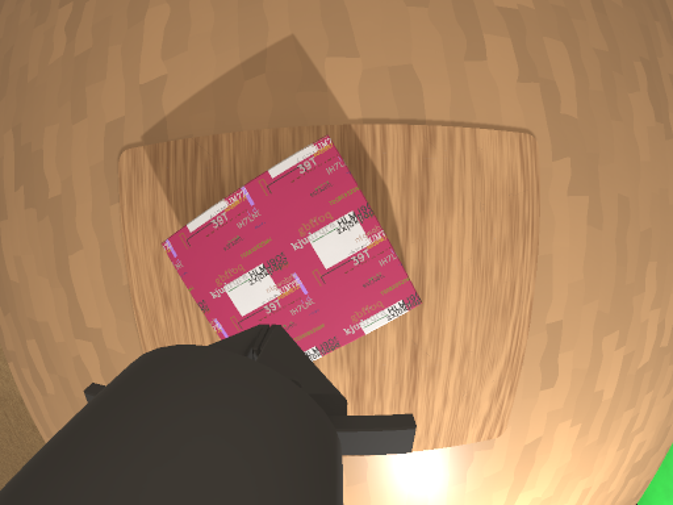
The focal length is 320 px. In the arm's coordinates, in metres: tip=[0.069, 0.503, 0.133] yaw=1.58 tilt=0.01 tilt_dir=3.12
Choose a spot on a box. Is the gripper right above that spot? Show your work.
Box: pixel (295, 257)
Spot straight below the gripper: (294, 284)
Gap right in the image ≈ 0.000 m
Gap up in the image ≈ 0.018 m
Image right, in the arm's axes = (cos(yaw), sin(yaw)) = (cos(1.58), sin(1.58)) = (-0.009, 1.000)
Image up, in the arm's axes = (-sin(yaw), cos(yaw)) = (-1.000, -0.009)
Move = gap right * image right + gap up * image up = 0.000 * (-0.009, 1.000) + 0.018 * (-1.000, -0.009) = (-0.018, 0.000) m
Goal = tip + move = (0.069, 0.503) + (-0.018, 0.000) = (0.051, 0.503) m
Distance to move = sqrt((-0.018)^2 + 0.000^2) = 0.018 m
Lined up (within 0.02 m)? 0.018 < 0.02, so yes
